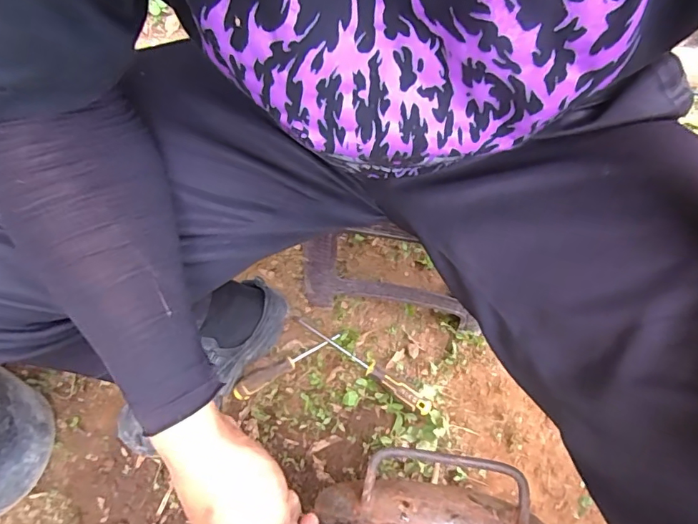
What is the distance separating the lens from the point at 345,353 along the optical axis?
0.75 meters

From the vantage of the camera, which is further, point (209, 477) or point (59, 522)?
point (59, 522)

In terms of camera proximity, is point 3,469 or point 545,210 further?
point 3,469

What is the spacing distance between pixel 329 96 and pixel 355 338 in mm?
541

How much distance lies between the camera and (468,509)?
1.329 feet

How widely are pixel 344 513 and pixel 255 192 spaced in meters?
0.30

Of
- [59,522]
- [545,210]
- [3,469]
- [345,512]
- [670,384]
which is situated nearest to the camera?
[670,384]

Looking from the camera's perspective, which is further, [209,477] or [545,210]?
[545,210]

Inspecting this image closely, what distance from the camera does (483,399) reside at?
0.72 metres

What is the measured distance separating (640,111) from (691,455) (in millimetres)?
235

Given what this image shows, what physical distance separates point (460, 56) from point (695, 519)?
28.7 centimetres

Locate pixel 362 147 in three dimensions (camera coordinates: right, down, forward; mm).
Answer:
(8, -71, 291)

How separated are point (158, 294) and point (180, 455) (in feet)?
0.34

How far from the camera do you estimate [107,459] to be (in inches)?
26.85

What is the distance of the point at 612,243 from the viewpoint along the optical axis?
1.026 feet

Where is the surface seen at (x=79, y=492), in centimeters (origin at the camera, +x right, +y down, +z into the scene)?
(-37.6, 32.1, 66.0)

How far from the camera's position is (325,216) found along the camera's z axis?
449 mm

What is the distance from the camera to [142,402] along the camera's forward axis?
0.30 m

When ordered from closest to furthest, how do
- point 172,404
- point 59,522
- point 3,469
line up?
point 172,404 < point 3,469 < point 59,522

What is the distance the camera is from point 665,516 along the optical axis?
0.29 metres

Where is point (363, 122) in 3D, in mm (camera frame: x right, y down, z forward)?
(9, -82, 280)

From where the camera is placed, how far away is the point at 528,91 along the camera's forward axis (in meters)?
0.25

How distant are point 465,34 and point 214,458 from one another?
28.8 cm
